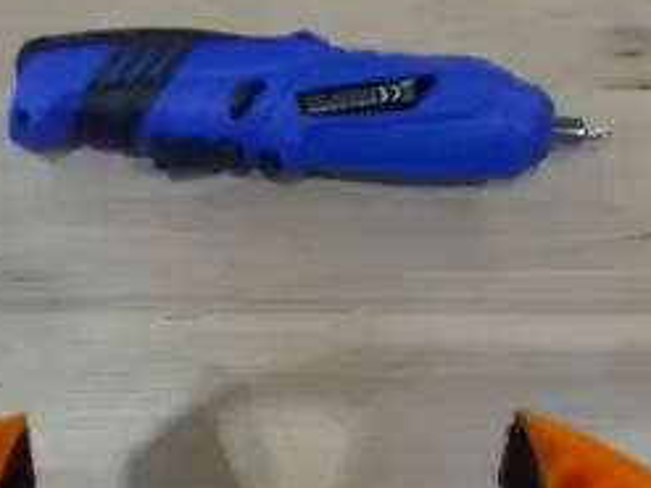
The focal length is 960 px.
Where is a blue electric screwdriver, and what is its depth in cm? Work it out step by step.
Location: (214, 101)
Edge pixels: (14, 98), (554, 112)
Size in pixels = sqrt((554 - 14)^2 + (112 - 98)^2) = 540 px
Physical size: about 20.0 cm
Distance from the camera = focal length * physical size / size in pixels = 960 * 20.0 / 540 = 35.6 cm
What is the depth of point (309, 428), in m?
0.388
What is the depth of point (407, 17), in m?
0.394
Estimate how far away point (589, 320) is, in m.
0.389
